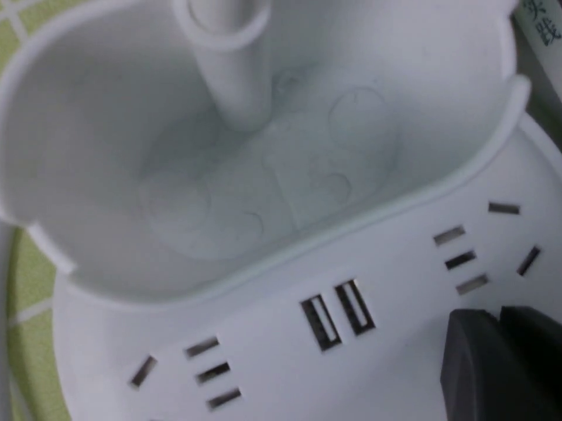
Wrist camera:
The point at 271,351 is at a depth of one hundred twenty-one millimetres.
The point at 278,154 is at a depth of one hundred twenty-three millimetres.
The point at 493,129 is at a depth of sixty-seven millimetres.
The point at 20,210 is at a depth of seventy millimetres.
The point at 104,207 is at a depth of ninety-nine millimetres.
